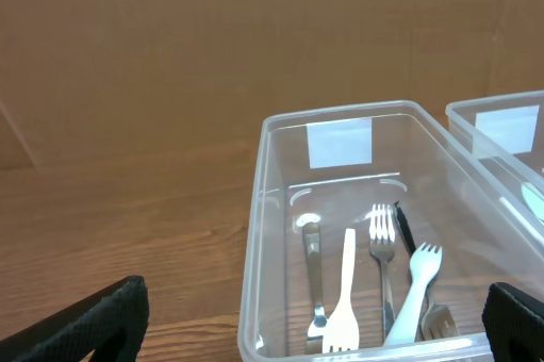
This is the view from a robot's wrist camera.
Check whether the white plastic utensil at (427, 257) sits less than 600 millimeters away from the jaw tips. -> yes
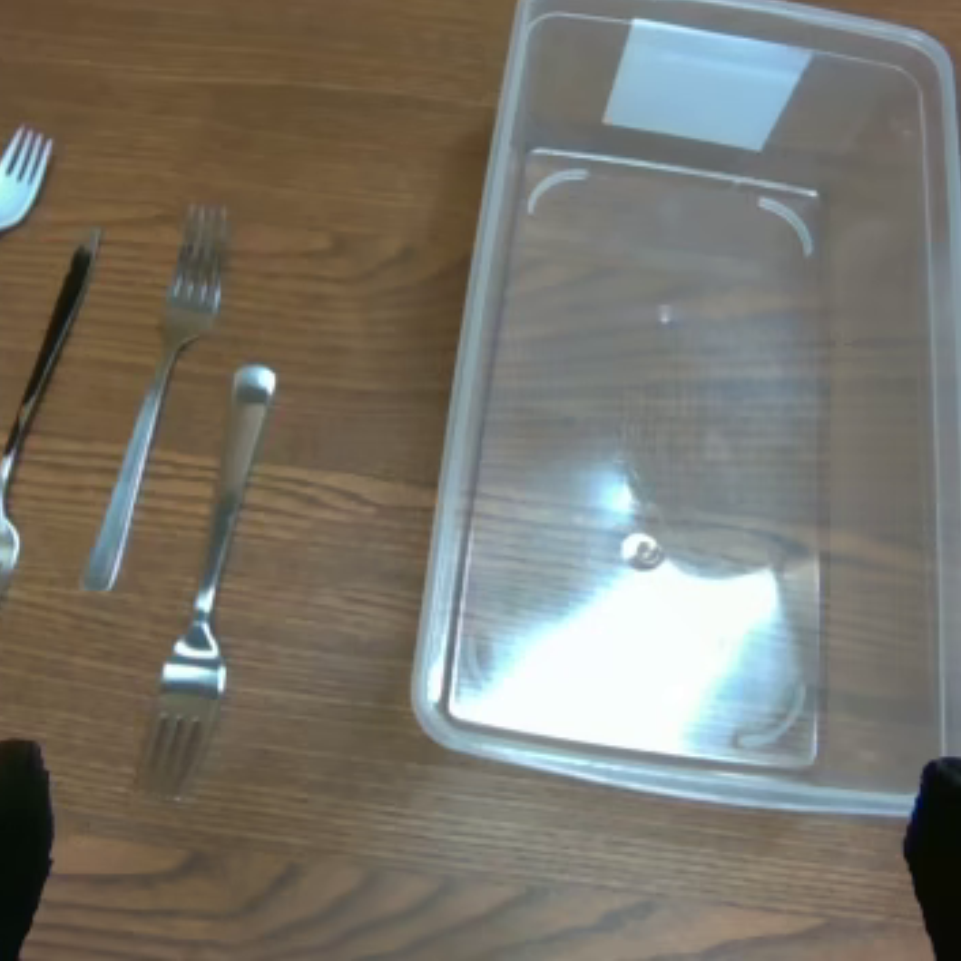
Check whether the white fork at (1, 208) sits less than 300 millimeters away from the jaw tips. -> no
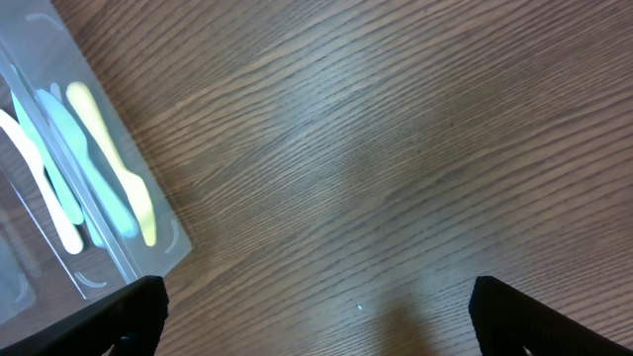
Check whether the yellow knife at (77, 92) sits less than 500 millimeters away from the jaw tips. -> yes
